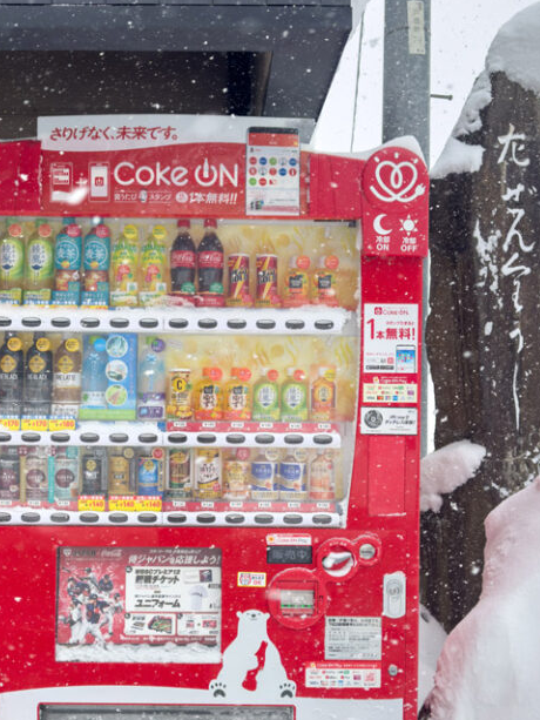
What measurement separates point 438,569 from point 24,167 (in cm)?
223

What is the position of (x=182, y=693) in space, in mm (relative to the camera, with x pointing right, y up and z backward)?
(-254, -973, -2354)

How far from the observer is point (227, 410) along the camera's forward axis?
2.55m

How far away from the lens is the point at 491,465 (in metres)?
3.31

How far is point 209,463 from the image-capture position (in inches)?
100

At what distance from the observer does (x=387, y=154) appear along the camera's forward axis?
7.99ft

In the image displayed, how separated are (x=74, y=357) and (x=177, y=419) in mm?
387

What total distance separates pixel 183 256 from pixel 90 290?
30 cm

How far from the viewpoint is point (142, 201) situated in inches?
94.1

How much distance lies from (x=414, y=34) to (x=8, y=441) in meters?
2.65

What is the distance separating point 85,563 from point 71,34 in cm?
146

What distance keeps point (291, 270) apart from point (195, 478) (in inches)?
27.7

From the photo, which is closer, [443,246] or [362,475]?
[362,475]

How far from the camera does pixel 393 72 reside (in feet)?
12.6

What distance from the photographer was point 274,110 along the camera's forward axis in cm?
302

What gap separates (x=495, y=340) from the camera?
3.34 meters

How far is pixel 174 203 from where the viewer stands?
7.84 feet

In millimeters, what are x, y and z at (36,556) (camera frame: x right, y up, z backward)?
(-668, -562, -2311)

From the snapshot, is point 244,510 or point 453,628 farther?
point 453,628

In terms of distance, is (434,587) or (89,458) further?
(434,587)

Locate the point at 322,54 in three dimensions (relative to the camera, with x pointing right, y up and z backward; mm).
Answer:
(141, 842, -2385)
